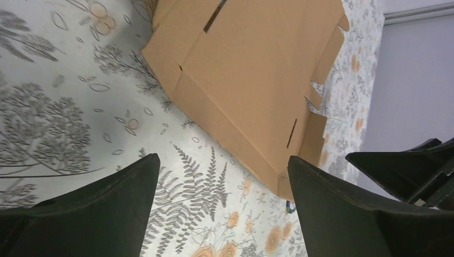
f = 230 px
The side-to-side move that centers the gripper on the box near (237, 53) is 0.4 in to the right.
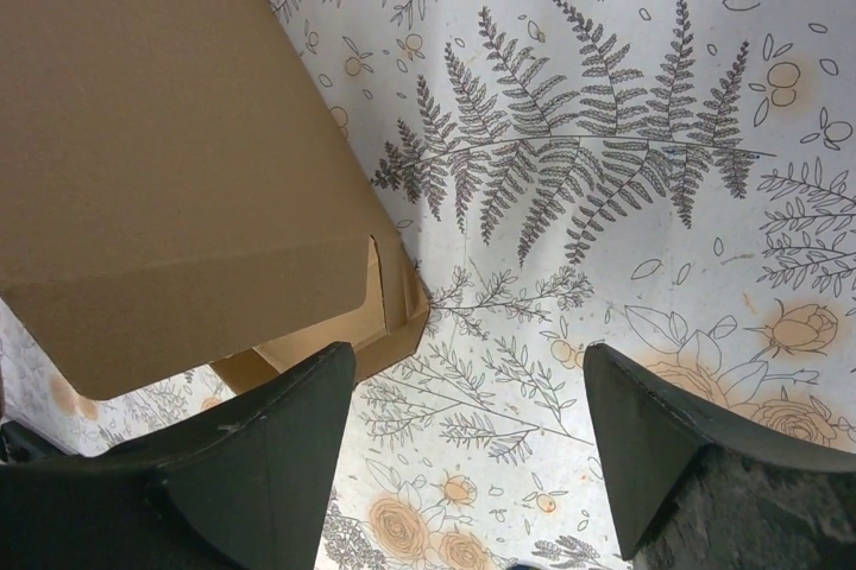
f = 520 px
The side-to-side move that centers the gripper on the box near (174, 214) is 3.3 in to the left.
